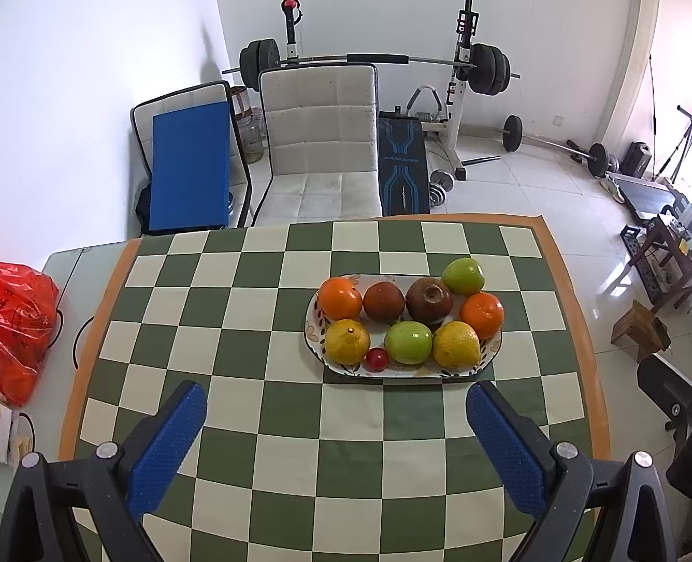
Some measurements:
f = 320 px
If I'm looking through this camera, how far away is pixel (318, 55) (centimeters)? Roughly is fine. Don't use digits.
One hundred sixty-seven centimetres
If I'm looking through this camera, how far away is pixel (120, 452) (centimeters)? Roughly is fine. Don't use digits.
Six centimetres
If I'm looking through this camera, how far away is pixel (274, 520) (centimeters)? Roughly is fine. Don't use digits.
Twenty-nine centimetres
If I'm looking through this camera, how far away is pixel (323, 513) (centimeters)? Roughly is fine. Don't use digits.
Thirty centimetres
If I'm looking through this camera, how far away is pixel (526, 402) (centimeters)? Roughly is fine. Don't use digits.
Thirty-seven centimetres
